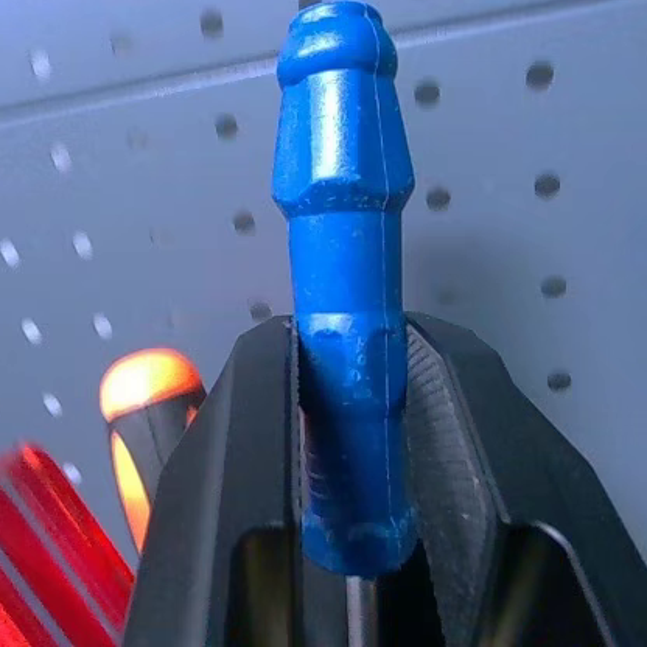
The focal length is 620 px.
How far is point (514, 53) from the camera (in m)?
0.151
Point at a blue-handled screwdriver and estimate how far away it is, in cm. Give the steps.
Pixel: (341, 257)
Opposite edges: (342, 2), (345, 574)
Span in pixels = sqrt((345 - 342)**2 + (574 - 2)**2) = 572 px
True span ~ 8.5 cm
Distance from the camera = focal length * true span / span in pixels = 620 * 8.5 / 572 = 9.2 cm
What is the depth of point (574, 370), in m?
0.172
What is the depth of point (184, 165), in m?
0.171
